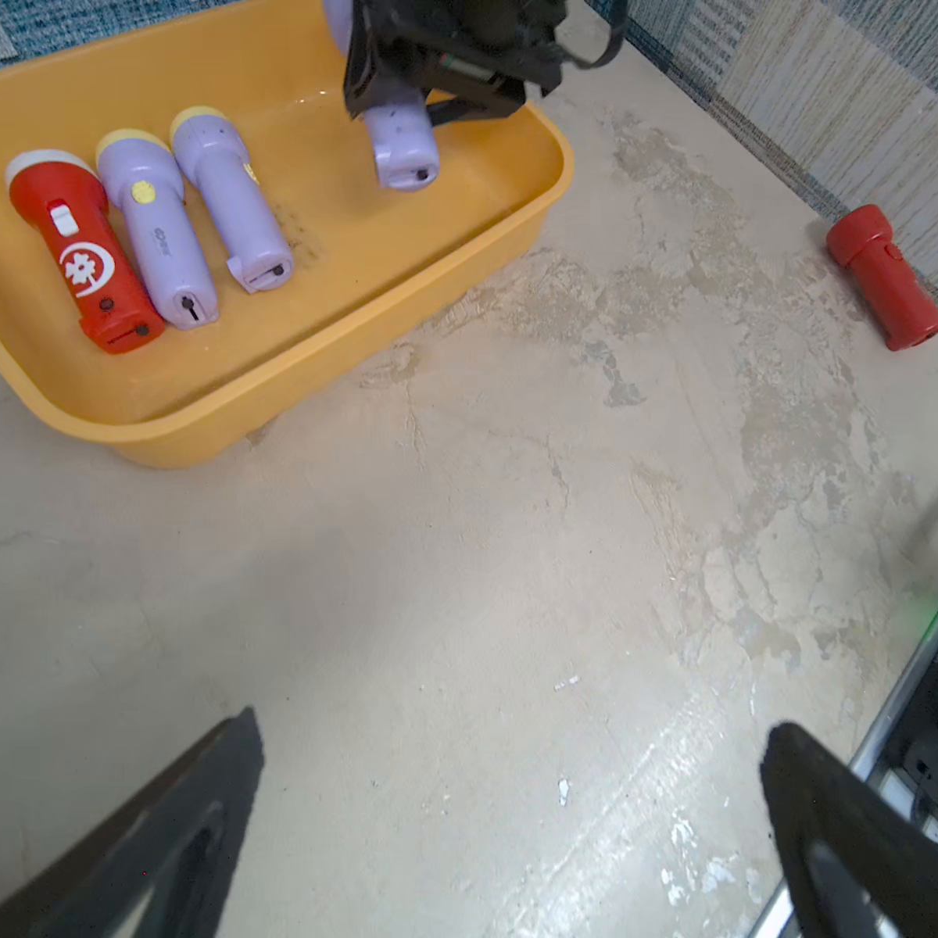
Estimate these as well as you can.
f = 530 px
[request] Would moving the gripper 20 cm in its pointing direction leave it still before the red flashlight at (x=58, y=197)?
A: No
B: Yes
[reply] B
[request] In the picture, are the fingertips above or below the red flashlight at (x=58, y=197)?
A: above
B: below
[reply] B
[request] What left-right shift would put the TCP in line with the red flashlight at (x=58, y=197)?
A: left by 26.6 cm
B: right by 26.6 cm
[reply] A
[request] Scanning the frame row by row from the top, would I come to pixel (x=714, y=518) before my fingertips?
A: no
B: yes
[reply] B
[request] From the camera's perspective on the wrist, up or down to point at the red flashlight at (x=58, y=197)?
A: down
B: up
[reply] B
